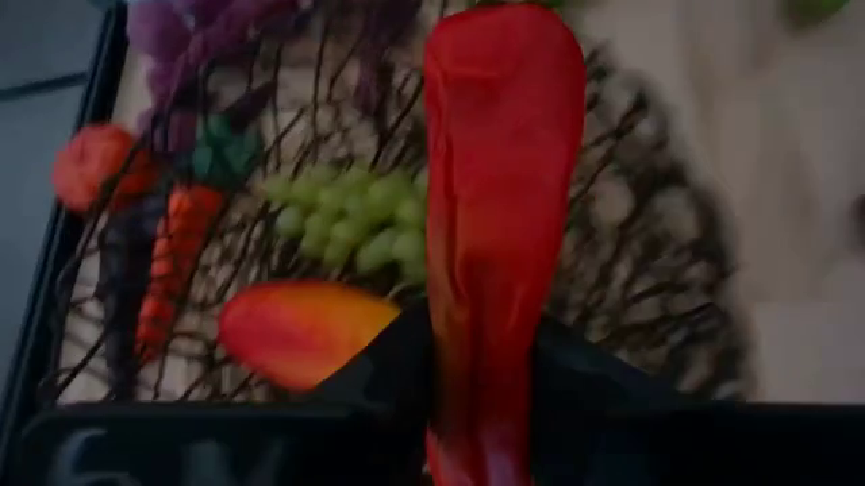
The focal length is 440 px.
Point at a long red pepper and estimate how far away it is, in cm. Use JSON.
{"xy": [500, 203], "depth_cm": 8.1}
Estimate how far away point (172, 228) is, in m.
0.335
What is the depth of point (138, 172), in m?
0.366
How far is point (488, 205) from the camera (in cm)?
8.1
